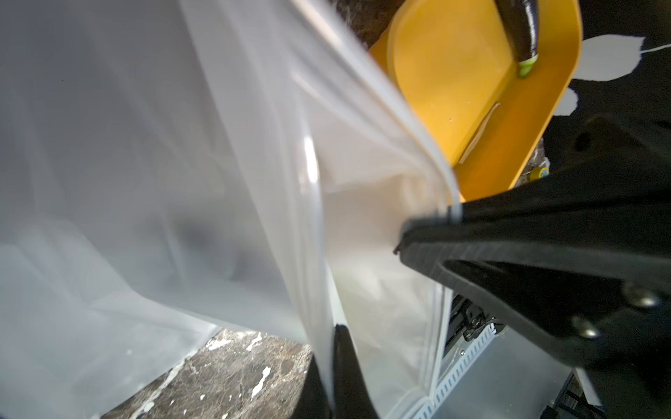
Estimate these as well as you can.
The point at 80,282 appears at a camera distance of 17 cm.
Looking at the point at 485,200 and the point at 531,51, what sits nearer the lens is the point at 485,200.
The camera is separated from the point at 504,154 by 34 cm.
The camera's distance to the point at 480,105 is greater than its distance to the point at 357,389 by 30 cm.
